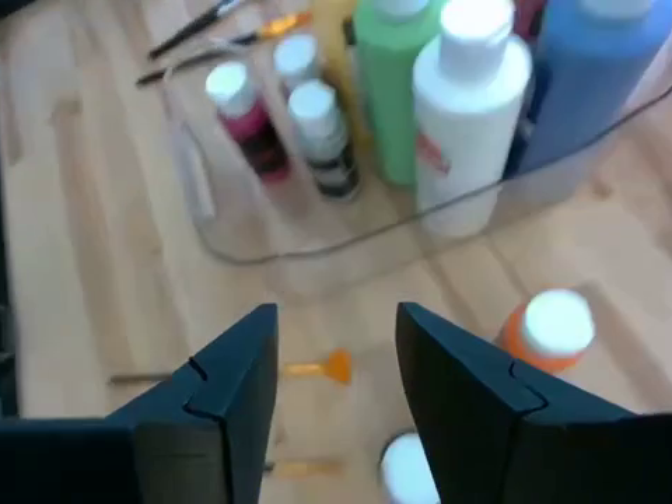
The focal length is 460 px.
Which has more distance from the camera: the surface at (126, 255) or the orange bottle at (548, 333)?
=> The surface at (126, 255) is the farther one.
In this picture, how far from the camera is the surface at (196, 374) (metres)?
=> About 0.067 m.
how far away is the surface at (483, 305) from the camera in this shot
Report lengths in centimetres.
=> Roughly 29.9 cm.
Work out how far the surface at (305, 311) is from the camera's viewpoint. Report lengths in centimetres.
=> Close to 31.8 cm.
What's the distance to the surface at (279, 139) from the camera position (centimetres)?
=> The surface at (279, 139) sits about 32.6 cm away.
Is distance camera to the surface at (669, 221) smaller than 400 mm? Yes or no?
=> Yes.
